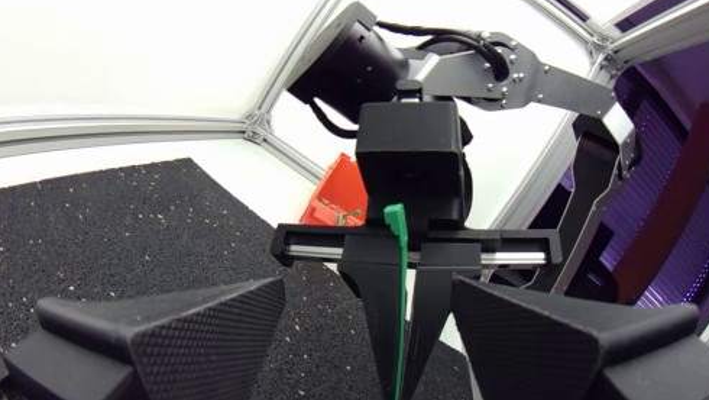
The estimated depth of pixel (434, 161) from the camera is 130 millimetres.
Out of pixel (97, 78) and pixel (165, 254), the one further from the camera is pixel (97, 78).
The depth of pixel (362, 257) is 163 millimetres.
